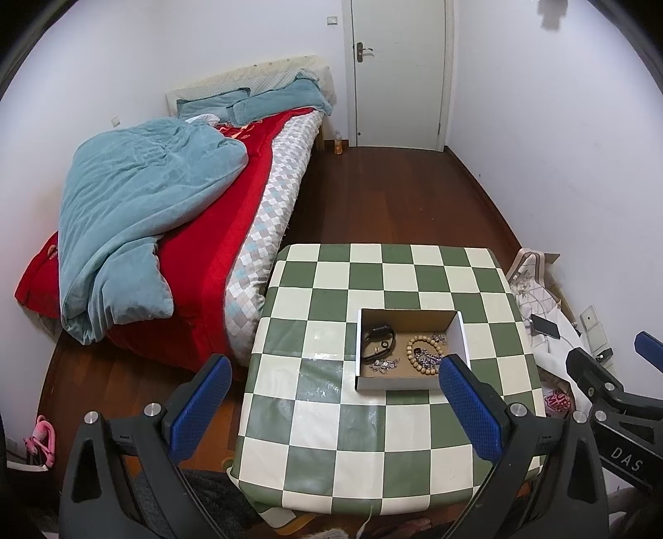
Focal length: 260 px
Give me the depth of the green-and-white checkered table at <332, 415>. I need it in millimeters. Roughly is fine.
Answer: roughly 375 mm
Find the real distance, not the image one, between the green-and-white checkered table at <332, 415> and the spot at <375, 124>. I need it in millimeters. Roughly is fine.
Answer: roughly 2374 mm
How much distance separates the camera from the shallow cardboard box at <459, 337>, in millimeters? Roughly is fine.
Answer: roughly 390 mm
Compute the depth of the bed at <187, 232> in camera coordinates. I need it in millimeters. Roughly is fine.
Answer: roughly 616 mm
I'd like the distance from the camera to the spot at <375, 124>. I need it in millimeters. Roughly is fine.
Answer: roughly 2014 mm
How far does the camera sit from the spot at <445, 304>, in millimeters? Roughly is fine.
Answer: roughly 502 mm
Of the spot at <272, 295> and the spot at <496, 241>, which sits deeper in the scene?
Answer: the spot at <496, 241>
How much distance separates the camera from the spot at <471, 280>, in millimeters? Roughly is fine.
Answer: roughly 541 mm
